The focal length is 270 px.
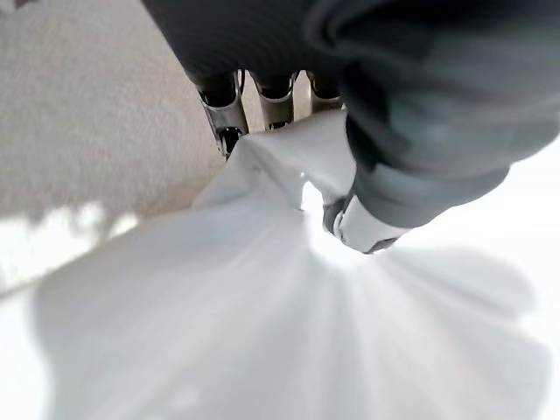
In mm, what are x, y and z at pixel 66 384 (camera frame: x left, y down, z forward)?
(115, 83, 143)

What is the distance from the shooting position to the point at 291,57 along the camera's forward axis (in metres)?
0.068

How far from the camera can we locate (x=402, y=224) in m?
0.084

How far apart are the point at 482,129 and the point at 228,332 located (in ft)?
0.457

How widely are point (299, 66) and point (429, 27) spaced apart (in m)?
0.034

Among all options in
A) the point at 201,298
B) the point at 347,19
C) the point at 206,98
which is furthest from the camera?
the point at 201,298

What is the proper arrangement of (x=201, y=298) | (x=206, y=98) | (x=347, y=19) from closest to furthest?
(x=347, y=19)
(x=206, y=98)
(x=201, y=298)

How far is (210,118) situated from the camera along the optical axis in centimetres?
12.3

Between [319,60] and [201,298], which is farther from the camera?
[201,298]

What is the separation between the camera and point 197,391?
0.139 m

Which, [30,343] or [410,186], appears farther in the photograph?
[30,343]

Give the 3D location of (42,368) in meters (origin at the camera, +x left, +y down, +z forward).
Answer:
(0.130, 0.076, 0.145)

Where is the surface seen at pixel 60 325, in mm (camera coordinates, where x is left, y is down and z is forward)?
(125, 55, 152)

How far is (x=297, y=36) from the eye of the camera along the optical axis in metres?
0.060

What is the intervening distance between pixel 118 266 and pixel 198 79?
12.5 cm

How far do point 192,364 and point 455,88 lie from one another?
0.157 metres

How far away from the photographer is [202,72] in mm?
85

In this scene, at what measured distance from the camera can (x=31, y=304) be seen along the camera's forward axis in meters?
0.156

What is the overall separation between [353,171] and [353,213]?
1.34 inches

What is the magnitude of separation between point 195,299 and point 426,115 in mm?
144

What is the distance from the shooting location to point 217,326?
14.9cm

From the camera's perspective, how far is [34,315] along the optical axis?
6.02 inches

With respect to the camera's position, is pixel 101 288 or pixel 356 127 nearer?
pixel 356 127
